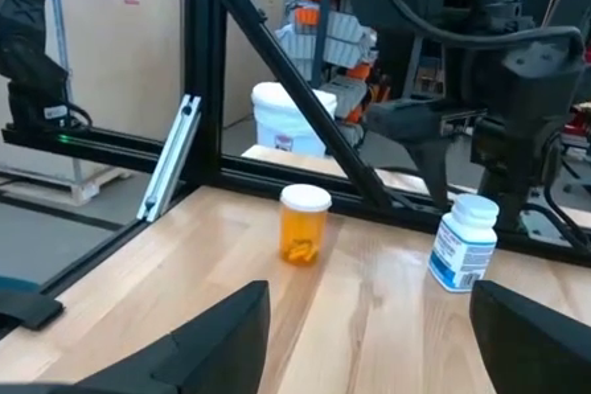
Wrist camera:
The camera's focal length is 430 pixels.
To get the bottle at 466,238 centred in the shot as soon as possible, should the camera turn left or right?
right
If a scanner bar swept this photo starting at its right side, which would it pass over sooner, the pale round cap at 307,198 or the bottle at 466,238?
the bottle
